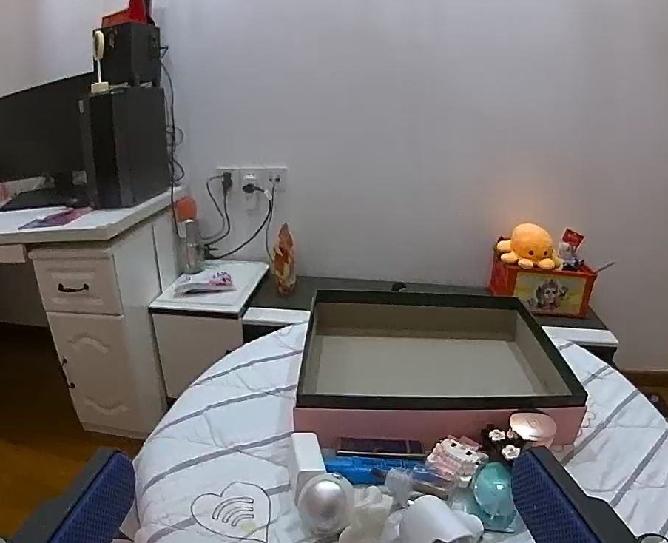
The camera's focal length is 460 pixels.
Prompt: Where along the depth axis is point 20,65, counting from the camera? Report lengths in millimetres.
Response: 1468 millimetres

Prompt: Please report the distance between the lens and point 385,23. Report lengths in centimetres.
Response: 134.2 centimetres

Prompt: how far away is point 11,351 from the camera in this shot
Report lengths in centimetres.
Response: 181.6 centimetres

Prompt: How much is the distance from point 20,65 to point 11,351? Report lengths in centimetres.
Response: 135.4 centimetres

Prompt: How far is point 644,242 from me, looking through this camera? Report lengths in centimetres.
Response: 148.1 centimetres

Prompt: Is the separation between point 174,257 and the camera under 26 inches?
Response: No

